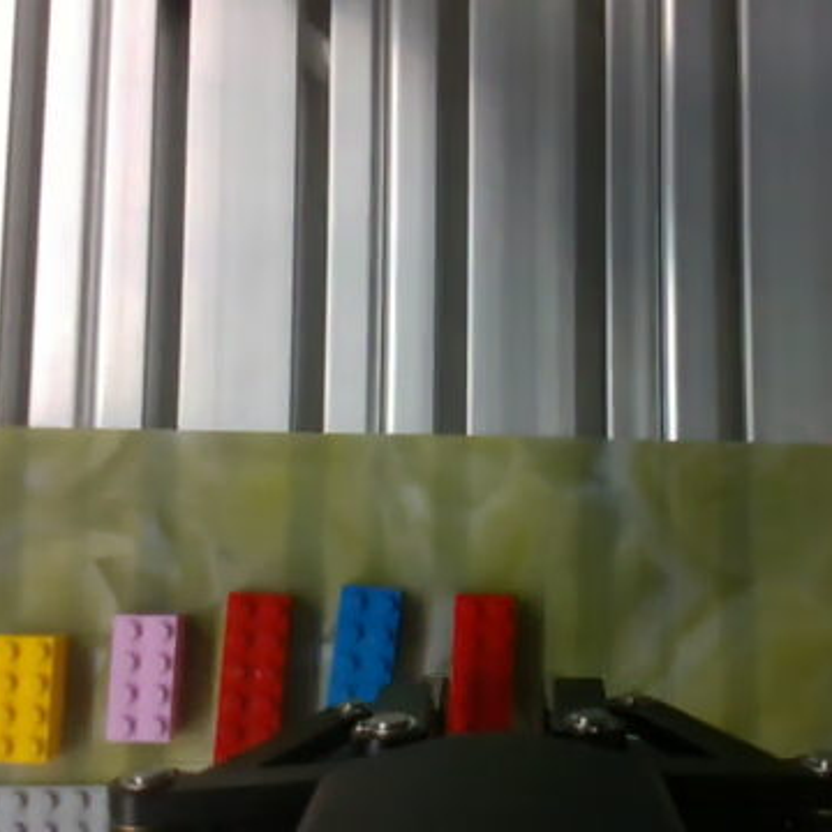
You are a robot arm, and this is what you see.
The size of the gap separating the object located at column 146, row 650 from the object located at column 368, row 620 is 1.5 inches.
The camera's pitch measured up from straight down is 7 deg.
